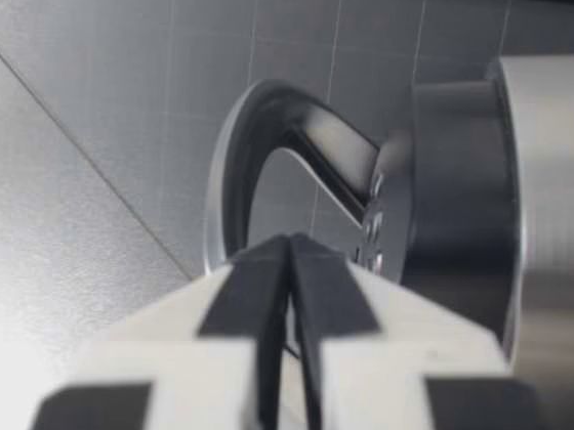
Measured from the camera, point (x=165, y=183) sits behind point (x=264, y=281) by 32 cm.
